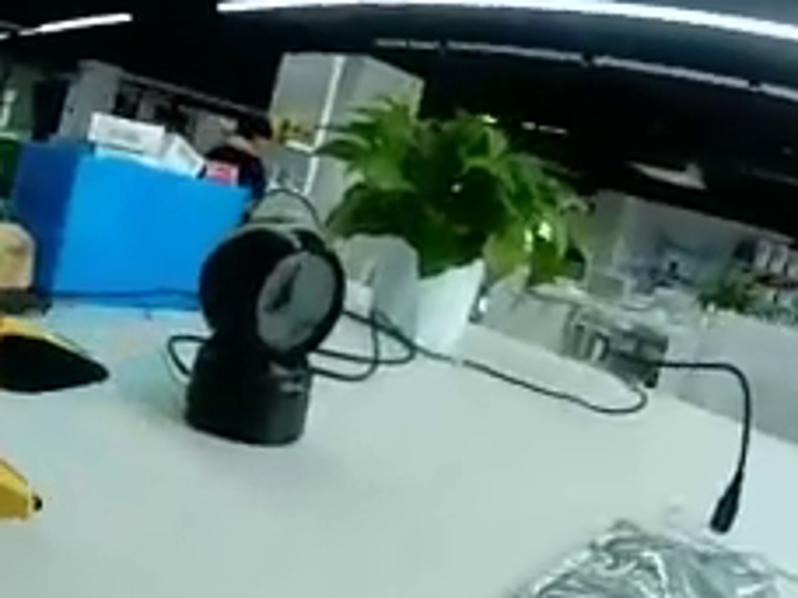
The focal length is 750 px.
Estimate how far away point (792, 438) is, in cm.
100.4
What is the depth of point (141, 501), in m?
0.34
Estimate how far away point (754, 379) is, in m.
1.07
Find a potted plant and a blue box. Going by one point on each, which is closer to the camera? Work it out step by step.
Potted plant: pixel (442, 183), depth ≈ 88.6 cm
Blue box: pixel (124, 229), depth ≈ 70.5 cm
Depths: 70.5 < 88.6
Closer: blue box
